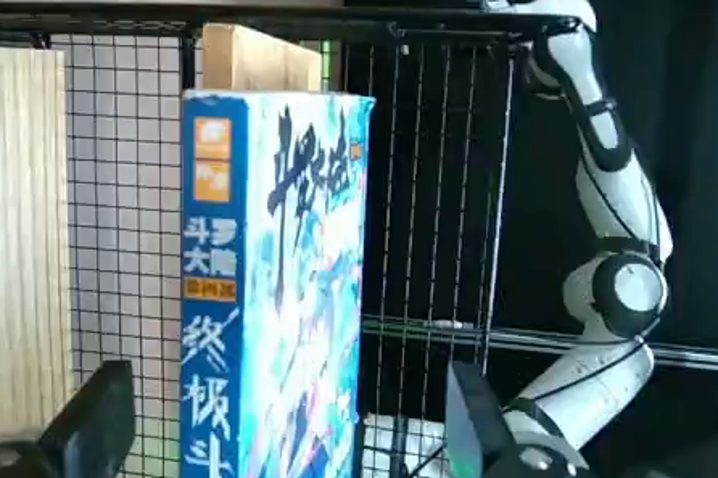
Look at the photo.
Operator: left/right distance from the fingertips to the book
Use millimeters. Return JSON. Use signs: + is right.
Robot: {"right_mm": -5}
